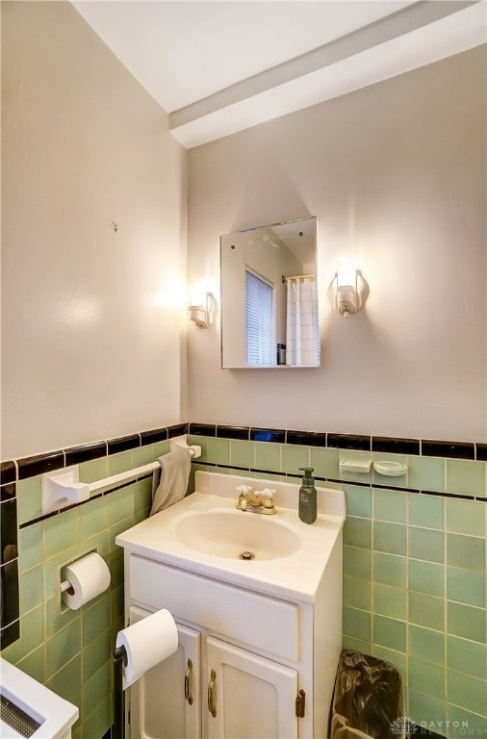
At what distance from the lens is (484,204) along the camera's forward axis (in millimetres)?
1094

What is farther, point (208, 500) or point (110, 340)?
point (208, 500)

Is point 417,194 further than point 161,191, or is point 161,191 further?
point 161,191

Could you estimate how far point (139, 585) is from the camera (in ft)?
3.48

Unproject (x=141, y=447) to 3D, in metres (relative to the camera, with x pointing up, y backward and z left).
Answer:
(-0.33, -1.29, 0.43)

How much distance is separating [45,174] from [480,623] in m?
2.09

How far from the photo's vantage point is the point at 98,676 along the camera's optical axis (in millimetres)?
1107

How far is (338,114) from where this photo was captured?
131 cm

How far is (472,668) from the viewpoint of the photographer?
109 centimetres

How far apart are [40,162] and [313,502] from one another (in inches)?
58.5

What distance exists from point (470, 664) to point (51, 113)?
2344 millimetres

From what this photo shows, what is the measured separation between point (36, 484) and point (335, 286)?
1.25 m

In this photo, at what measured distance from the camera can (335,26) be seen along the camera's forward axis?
1122 mm

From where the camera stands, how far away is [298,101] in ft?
4.41

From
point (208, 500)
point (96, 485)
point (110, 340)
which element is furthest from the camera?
point (208, 500)

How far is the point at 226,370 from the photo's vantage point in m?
1.50

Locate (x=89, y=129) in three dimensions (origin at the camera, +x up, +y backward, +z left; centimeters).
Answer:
(86, -110, 55)

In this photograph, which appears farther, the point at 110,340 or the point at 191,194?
the point at 191,194

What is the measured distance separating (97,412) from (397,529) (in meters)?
1.22

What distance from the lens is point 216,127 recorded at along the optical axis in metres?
1.47

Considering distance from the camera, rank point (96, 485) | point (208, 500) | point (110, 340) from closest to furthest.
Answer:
point (96, 485)
point (110, 340)
point (208, 500)

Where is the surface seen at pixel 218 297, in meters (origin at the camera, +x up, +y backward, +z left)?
(0.36, -1.53, 0.12)

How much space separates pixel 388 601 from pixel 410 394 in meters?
0.81
